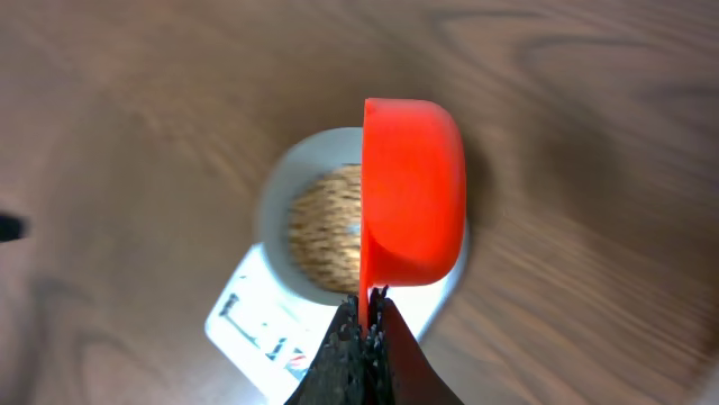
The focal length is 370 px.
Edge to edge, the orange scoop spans 1.1 in.
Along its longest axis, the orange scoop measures 2.1 in.
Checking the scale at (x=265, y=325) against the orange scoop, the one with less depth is the orange scoop.
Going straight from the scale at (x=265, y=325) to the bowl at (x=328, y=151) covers 5.9 in.
